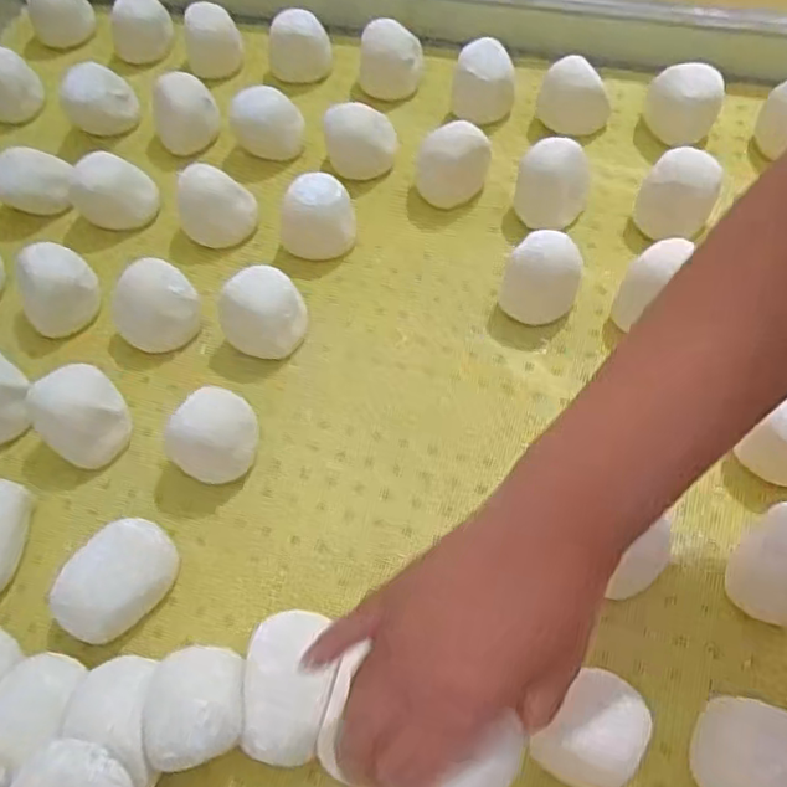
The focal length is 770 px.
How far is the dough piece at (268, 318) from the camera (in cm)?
55.7
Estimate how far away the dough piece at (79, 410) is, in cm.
52.6
